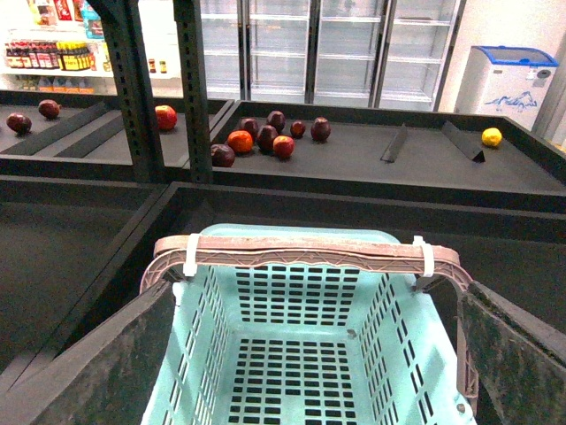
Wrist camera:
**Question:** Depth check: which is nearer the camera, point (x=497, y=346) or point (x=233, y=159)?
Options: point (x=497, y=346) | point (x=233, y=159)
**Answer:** point (x=497, y=346)

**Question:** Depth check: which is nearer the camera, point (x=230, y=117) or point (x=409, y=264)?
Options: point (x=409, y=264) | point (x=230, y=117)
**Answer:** point (x=409, y=264)

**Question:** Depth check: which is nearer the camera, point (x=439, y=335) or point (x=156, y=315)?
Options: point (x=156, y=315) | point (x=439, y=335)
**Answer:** point (x=156, y=315)

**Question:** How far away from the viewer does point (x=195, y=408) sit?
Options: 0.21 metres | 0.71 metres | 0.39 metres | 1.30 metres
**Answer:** 0.39 metres

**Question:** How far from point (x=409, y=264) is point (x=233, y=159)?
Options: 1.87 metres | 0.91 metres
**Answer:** 0.91 metres

